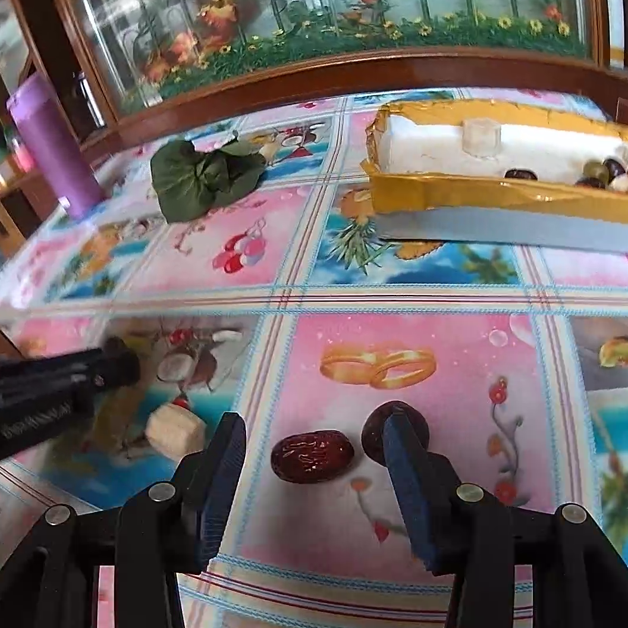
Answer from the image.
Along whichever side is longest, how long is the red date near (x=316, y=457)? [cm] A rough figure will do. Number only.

3

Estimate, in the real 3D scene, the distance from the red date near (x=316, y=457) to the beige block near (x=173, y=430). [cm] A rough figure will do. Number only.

6

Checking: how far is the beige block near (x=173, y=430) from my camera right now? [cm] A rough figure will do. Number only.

14

